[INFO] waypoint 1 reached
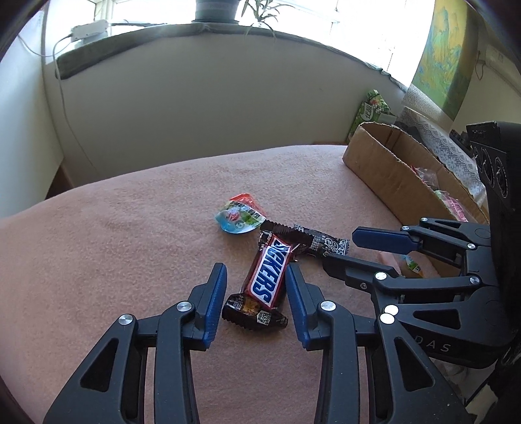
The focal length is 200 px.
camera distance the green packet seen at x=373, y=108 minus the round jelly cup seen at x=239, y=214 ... 20.9 in
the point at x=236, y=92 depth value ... 20.5 in
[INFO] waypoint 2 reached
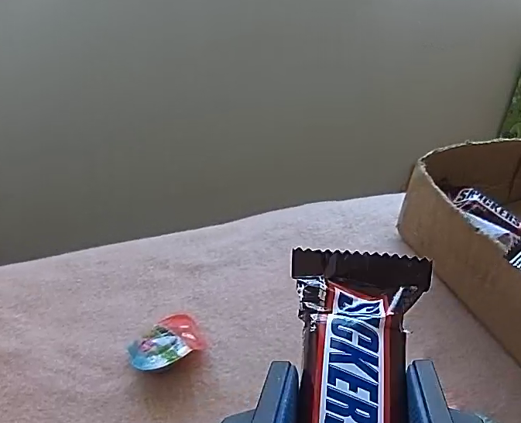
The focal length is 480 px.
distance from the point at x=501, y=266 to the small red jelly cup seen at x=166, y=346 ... 7.1 in
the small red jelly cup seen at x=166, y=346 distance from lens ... 9.0 in
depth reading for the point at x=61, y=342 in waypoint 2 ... 9.8 in
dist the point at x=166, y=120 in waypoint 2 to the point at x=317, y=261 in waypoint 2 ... 23.3 in
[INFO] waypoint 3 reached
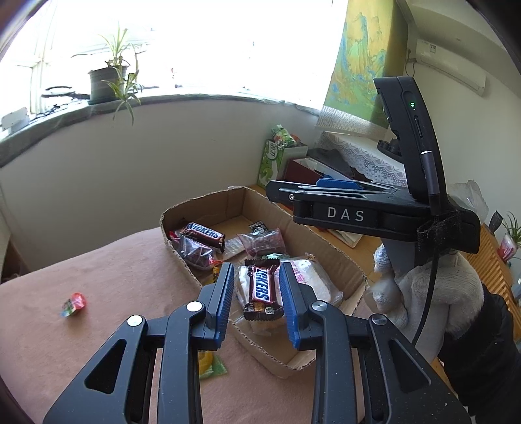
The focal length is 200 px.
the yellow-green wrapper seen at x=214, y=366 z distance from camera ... 6.6 in
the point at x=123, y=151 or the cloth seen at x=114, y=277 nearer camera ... the cloth seen at x=114, y=277
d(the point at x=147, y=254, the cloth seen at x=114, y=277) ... 2.6 in
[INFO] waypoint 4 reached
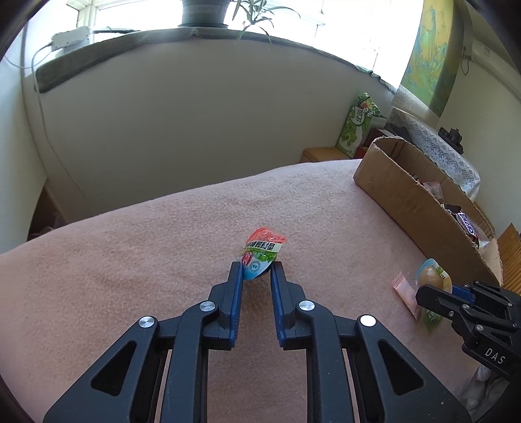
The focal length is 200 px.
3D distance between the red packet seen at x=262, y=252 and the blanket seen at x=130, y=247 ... 4.1 in
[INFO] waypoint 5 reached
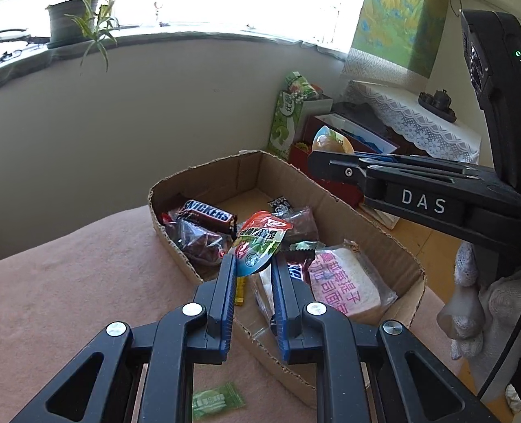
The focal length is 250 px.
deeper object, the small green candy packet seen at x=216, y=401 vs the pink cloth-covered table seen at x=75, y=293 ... the pink cloth-covered table
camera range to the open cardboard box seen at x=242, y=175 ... 13.0 in
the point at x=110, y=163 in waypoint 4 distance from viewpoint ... 17.3 in
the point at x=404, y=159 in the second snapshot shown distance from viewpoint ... 35.5 in
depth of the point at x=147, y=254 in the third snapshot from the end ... 10.7 in
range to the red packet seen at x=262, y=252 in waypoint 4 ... 4.6 in
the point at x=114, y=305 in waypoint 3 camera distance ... 7.6 in
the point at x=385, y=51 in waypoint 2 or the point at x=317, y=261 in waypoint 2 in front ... the point at x=317, y=261 in waypoint 2
